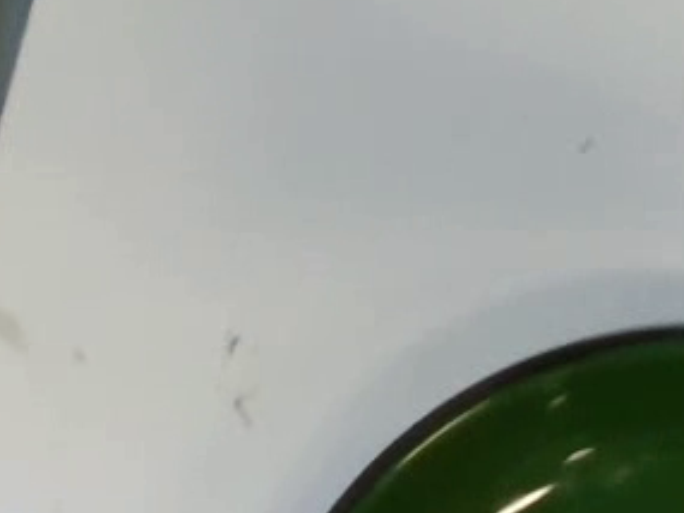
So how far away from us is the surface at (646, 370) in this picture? 0.355 m
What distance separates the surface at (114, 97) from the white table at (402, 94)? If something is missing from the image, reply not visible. 0.091 m
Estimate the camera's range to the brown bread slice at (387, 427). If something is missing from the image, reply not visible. not visible
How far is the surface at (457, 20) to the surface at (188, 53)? 0.083 m
